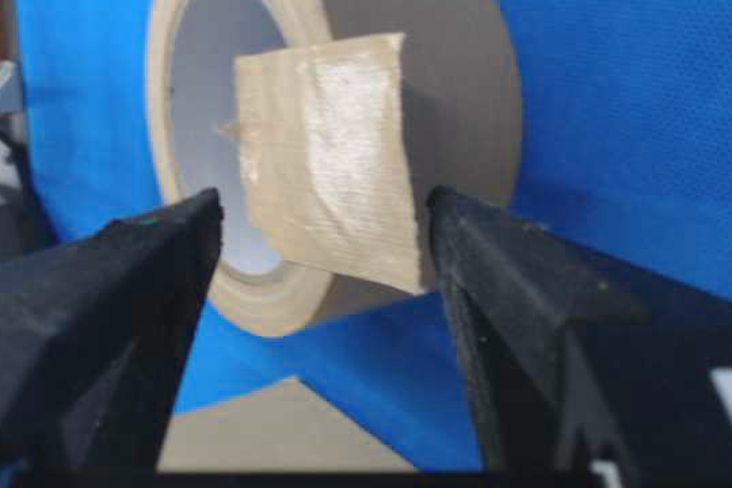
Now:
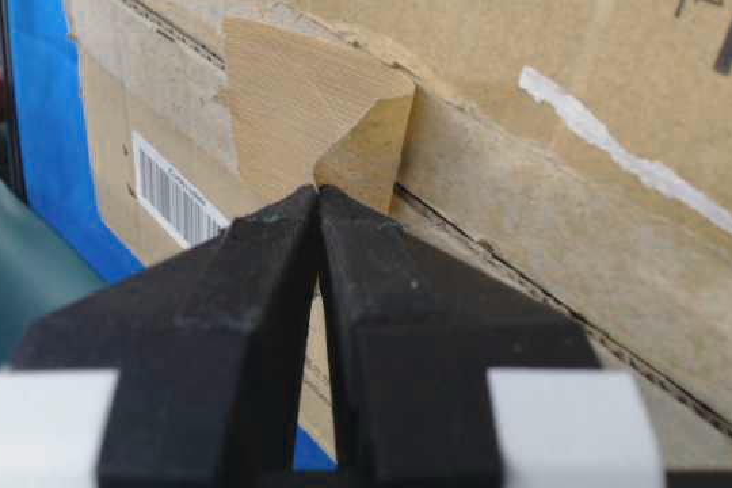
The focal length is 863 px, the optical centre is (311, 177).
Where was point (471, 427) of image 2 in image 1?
on the gripper
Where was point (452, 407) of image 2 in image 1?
on the gripper
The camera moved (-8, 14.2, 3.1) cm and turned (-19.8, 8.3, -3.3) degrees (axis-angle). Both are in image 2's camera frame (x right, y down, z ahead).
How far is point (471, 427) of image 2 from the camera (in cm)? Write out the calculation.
Match in image 1: it moves with the camera, so can't triangulate
Depth ≈ 6.6 cm
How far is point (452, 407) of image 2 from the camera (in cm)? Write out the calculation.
Match in image 1: it moves with the camera, so can't triangulate
Depth ≈ 6.8 cm
